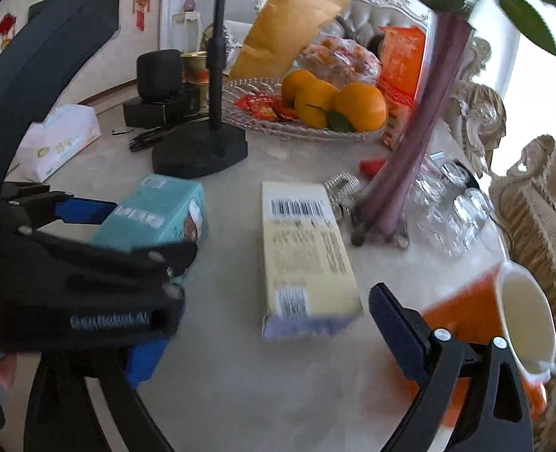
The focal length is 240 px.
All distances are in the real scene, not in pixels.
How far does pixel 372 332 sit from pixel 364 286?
36 millimetres

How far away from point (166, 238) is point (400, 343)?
12.1 centimetres

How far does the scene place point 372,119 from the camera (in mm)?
263

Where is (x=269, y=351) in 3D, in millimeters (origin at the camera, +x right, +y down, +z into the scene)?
(-5, 73, 124)

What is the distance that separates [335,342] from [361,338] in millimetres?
18

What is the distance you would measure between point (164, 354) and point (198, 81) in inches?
15.82

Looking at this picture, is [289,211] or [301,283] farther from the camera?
[289,211]

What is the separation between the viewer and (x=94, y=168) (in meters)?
0.23

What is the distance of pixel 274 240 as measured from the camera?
121 millimetres

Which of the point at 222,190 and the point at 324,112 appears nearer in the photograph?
the point at 222,190

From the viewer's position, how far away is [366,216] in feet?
0.64

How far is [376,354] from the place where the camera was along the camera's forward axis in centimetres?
12.5

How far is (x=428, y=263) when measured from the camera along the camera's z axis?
18.2cm

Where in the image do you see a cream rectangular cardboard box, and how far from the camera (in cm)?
[305,259], 11.5 cm

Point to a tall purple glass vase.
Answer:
(409, 167)

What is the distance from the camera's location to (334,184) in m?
0.23

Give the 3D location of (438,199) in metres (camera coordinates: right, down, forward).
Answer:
(0.169, -0.026, 0.206)

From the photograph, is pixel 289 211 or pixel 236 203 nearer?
pixel 289 211

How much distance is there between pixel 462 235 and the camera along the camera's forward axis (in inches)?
7.85
